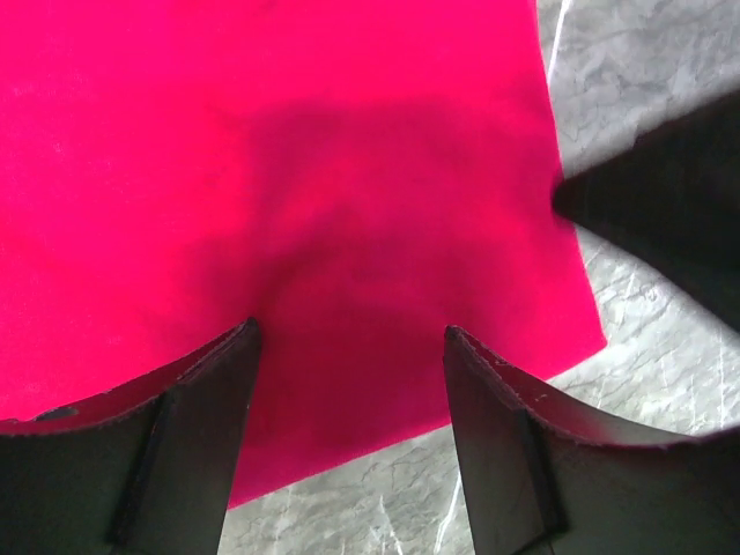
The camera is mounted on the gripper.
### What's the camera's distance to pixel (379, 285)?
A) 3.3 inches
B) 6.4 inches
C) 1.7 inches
B

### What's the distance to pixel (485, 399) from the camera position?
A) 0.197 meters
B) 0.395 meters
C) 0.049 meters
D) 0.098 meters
D

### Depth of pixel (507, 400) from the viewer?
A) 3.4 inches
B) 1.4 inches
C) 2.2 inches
A

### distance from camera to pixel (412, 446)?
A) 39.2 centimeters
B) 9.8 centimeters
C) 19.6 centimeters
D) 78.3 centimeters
C

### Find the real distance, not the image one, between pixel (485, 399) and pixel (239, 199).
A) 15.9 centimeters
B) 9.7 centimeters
B

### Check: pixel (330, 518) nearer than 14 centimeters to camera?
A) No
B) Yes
A

